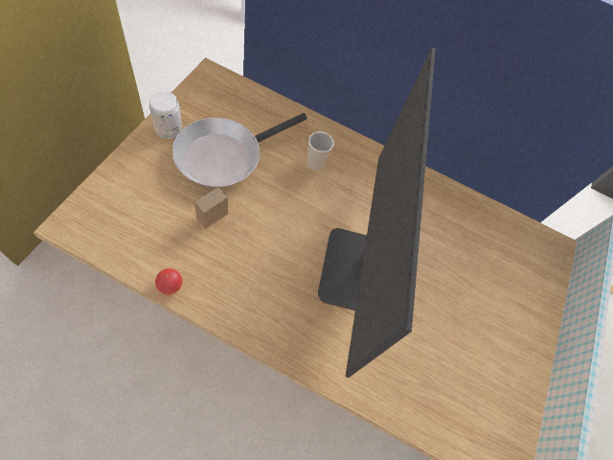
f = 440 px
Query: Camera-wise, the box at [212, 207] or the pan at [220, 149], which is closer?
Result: When the box at [212, 207] and the pan at [220, 149] are compared by distance to the camera, the closer is the box.
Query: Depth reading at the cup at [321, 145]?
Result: From where the picture was taken, the cup at [321, 145] is about 1.28 meters away.
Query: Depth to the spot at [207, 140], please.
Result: The distance from the camera to the spot at [207, 140] comes out to 1.29 meters.
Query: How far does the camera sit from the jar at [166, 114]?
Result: In camera coordinates, the jar at [166, 114] has a depth of 1.18 meters.
